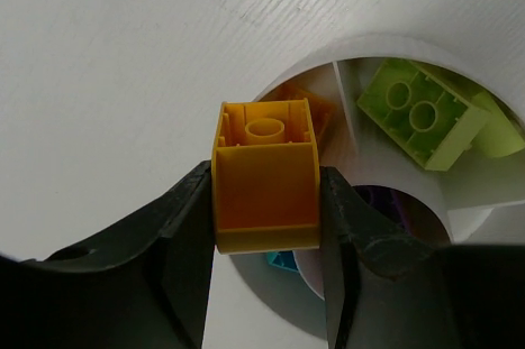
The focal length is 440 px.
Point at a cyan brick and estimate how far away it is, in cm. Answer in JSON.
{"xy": [282, 262], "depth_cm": 23.8}
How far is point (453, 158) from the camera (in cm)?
18.1
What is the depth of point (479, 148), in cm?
19.6
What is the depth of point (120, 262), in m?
0.067
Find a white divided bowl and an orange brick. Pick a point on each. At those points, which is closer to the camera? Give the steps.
White divided bowl: pixel (508, 181), depth ≈ 18.5 cm
Orange brick: pixel (263, 176), depth ≈ 13.5 cm
Depths: 13.5 < 18.5
Closer: orange brick
